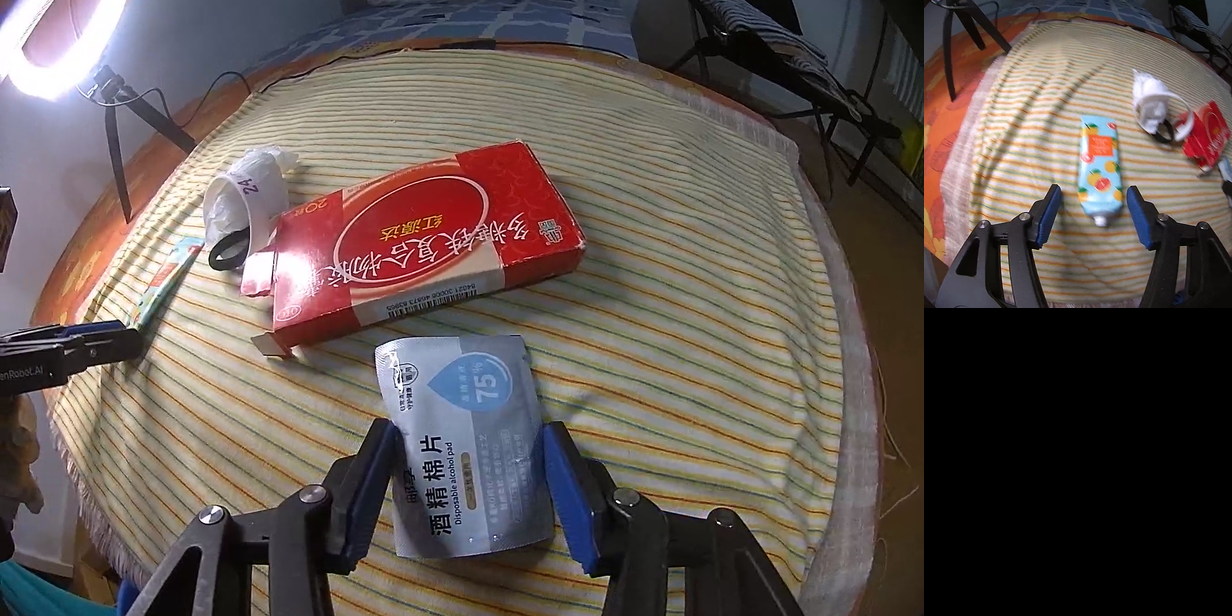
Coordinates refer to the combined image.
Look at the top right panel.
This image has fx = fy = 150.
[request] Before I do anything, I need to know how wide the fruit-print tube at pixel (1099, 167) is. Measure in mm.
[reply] 37
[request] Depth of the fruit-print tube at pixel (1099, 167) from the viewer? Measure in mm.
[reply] 129
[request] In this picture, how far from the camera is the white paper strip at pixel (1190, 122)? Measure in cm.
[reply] 14.4
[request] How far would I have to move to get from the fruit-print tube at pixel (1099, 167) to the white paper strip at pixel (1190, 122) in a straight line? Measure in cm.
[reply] 12.0
